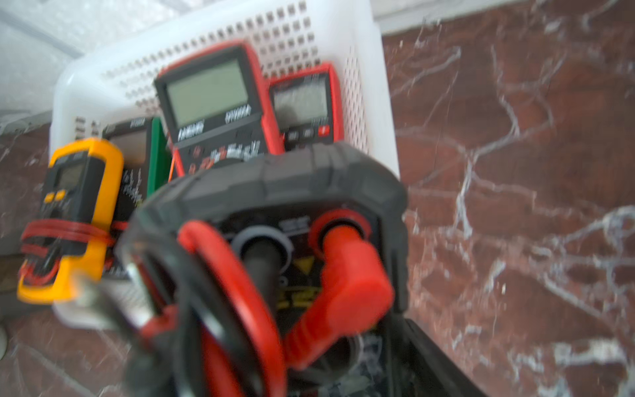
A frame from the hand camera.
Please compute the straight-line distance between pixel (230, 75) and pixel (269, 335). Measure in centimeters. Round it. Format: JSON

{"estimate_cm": 18}

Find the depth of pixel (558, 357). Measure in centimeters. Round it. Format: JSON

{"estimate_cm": 21}

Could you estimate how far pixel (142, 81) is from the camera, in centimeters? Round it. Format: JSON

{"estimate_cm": 26}

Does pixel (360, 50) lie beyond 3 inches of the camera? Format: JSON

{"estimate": true}

